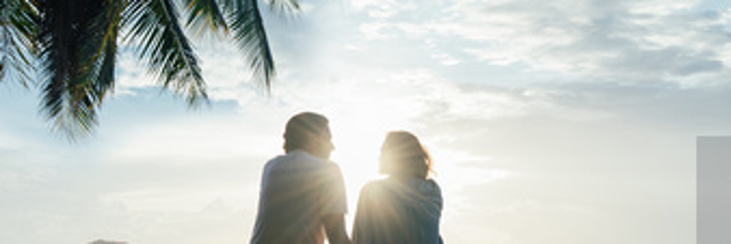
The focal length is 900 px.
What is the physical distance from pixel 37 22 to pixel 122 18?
1.68 metres

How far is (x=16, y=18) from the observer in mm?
15754

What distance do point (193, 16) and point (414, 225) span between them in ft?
24.8

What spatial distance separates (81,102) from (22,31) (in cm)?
223

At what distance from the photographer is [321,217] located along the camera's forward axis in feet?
20.8

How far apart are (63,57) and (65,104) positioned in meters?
2.71

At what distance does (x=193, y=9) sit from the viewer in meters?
13.0

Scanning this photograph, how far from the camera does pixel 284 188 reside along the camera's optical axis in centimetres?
638

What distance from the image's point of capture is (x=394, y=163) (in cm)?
647

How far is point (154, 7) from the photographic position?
576 inches

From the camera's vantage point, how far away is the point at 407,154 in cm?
645

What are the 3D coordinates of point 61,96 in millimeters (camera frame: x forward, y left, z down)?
(17312, 5885, -499)

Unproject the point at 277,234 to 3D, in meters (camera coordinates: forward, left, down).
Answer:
(6.47, 0.63, 0.81)

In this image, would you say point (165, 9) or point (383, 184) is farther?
point (165, 9)

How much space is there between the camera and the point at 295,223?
641 centimetres

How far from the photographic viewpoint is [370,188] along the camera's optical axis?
254 inches

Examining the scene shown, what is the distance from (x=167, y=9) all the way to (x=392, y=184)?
30.1ft

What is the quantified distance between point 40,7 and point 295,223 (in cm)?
1085

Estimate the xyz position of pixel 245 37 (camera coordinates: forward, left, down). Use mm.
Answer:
(13394, 1794, -1256)
